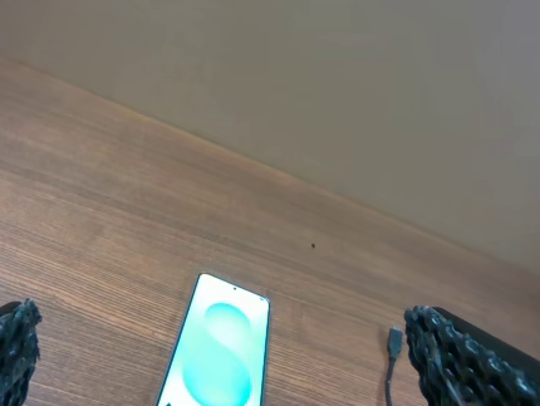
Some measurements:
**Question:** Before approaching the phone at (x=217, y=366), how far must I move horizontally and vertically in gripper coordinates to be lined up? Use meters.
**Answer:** 0.009 meters left, 0.174 meters down

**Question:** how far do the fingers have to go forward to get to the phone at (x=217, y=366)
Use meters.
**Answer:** About 0.131 meters

